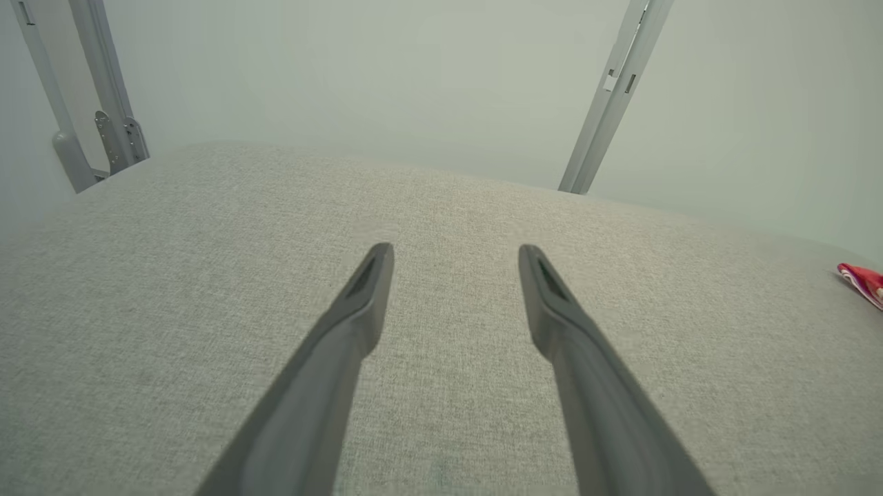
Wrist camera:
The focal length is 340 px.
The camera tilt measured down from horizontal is 39°.
